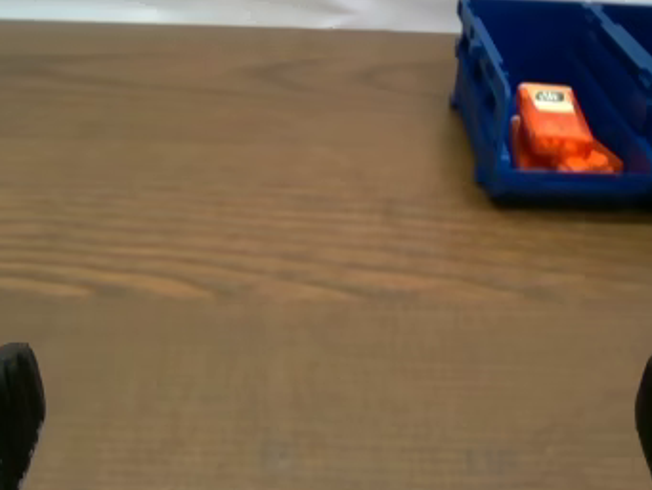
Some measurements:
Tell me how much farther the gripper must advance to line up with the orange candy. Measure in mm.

285

